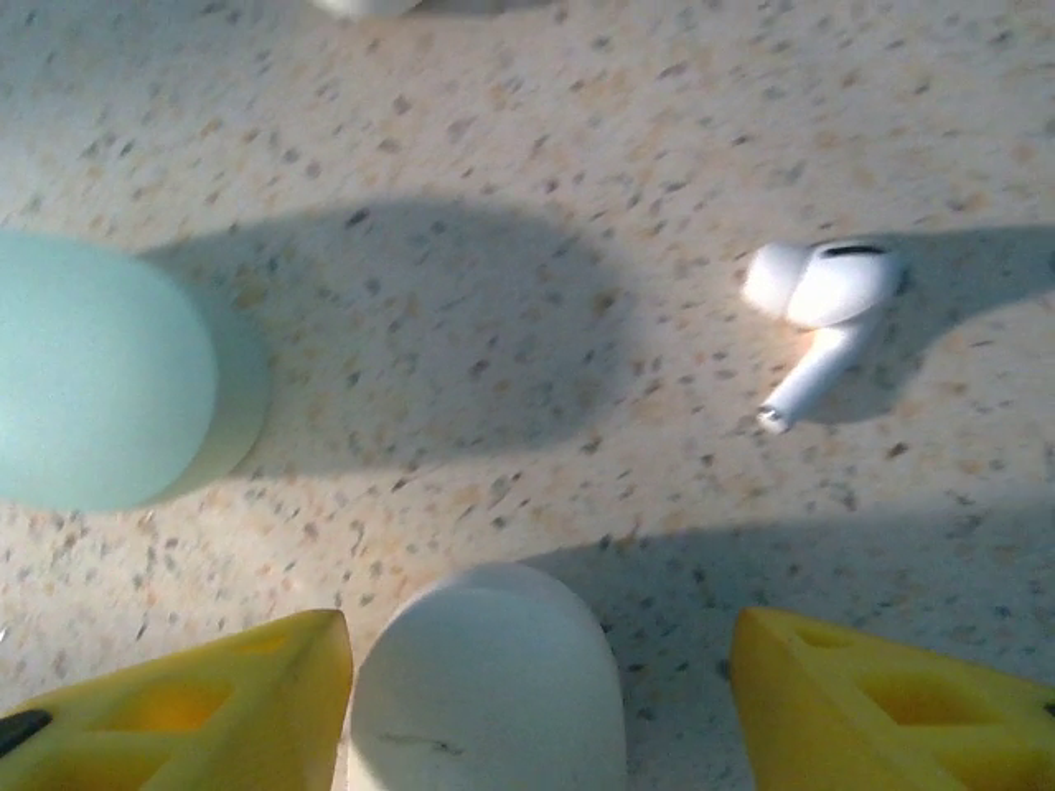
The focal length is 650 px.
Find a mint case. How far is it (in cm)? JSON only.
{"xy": [99, 371], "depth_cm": 9.2}
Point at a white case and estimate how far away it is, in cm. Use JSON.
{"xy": [487, 694], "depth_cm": 8.8}
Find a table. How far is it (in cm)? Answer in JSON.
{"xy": [544, 134], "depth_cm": 11.5}
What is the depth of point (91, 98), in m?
0.120
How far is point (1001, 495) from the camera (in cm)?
11.0
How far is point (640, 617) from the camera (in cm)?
11.4
